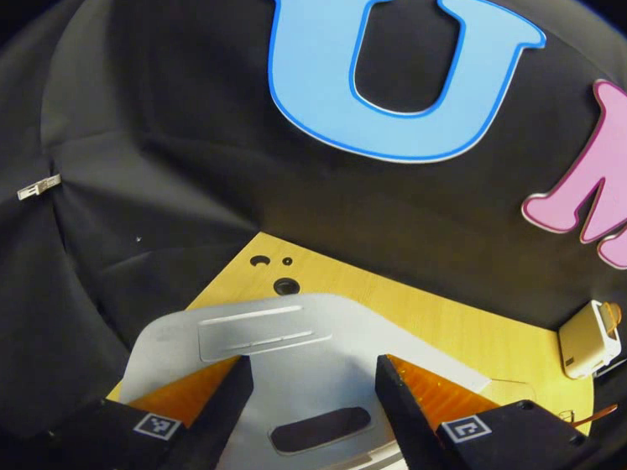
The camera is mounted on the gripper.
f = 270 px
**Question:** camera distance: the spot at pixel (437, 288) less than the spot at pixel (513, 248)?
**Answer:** No.

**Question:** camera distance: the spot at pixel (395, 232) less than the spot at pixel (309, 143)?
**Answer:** No.

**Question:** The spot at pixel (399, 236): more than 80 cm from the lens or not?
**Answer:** No.

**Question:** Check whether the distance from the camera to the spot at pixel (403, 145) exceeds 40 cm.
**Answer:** No.

